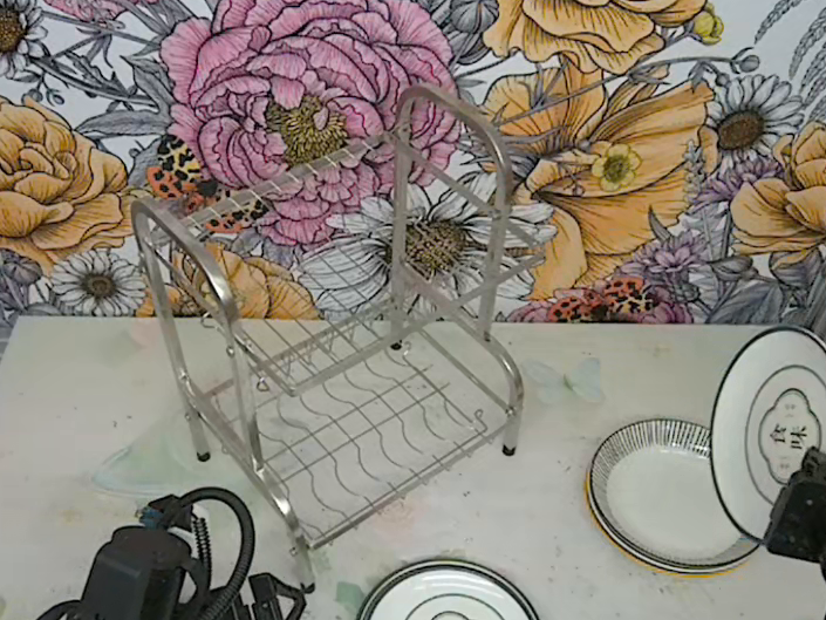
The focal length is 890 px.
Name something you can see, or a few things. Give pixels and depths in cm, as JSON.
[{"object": "silver wire dish rack", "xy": [353, 366], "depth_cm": 76.6}]
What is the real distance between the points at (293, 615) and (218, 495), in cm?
14.2
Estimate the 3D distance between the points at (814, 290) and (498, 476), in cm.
54.6
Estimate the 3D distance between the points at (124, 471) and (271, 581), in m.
0.443
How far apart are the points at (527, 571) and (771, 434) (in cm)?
33.5
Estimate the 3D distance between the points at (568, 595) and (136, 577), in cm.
55.9
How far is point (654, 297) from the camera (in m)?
1.248
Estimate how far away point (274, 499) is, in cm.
88.9
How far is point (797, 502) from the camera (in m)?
0.615
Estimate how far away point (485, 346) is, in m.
1.026
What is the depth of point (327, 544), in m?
0.943
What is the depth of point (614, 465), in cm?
105.0
